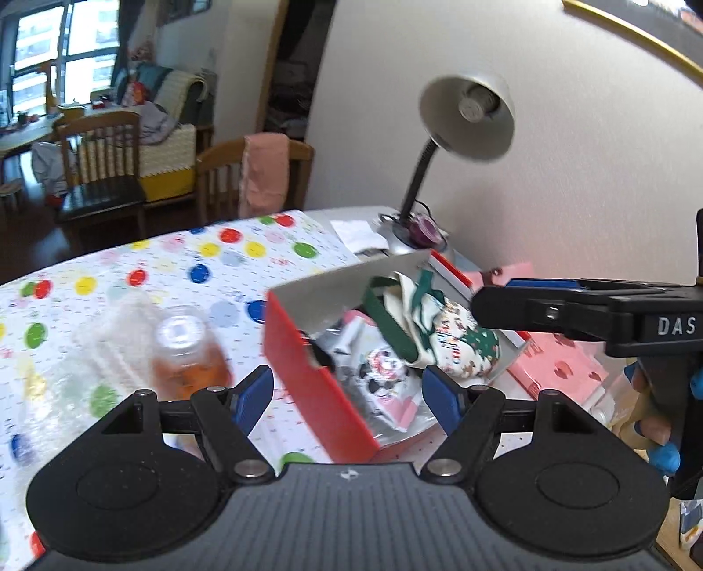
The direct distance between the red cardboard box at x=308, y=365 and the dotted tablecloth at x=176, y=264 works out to 321 mm.
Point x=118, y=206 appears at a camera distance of 1104 mm.
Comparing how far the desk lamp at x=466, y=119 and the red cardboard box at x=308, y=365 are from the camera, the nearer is the red cardboard box.
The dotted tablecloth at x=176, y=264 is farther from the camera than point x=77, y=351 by 168 mm.
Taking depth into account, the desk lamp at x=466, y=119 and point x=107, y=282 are 584 mm apart.
